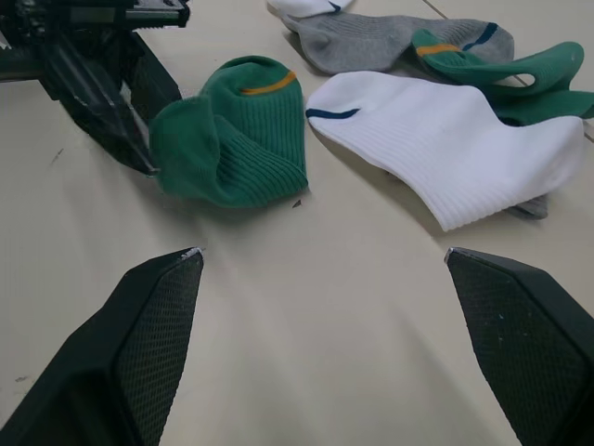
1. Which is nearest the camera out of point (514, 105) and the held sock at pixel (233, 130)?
the held sock at pixel (233, 130)
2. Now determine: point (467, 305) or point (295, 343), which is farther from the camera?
Point (295, 343) is deeper.
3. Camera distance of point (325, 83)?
That's 27.2 cm.
